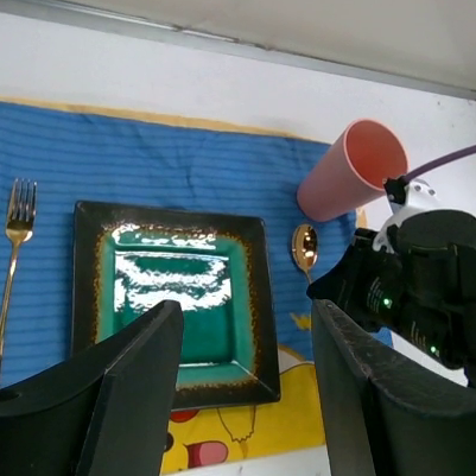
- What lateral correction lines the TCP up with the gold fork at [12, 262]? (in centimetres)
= left: 22.5
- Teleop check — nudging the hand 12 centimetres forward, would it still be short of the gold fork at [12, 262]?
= yes
